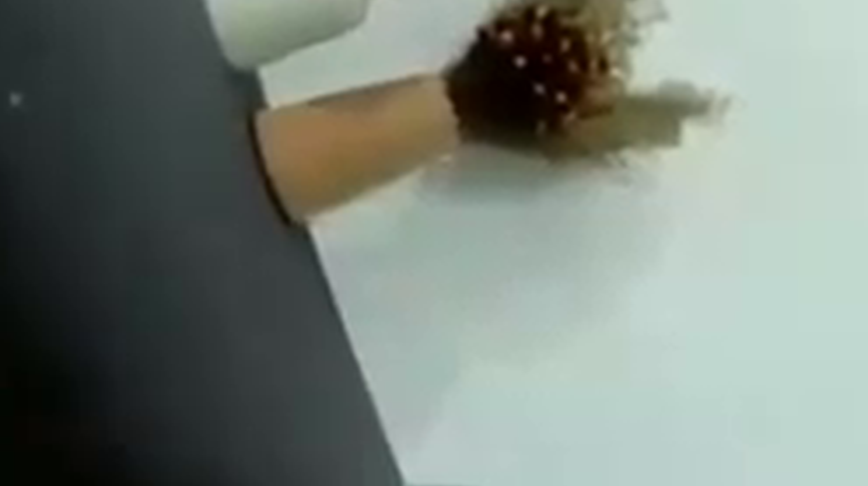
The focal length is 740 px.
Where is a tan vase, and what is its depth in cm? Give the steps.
Location: (330, 148)
Edges: (342, 94), (375, 186)
Size in the image = √((375 − 342)² + (186 − 94)²) = 98 px
Actual size ≈ 6.9 cm
Distance from the camera = focal length × actual size ÷ size in the image = 740 × 6.9 ÷ 98 = 52.1 cm
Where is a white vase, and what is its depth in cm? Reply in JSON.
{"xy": [271, 15], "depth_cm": 50.2}
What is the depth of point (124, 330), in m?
0.18
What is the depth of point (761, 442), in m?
0.60
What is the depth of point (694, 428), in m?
0.60
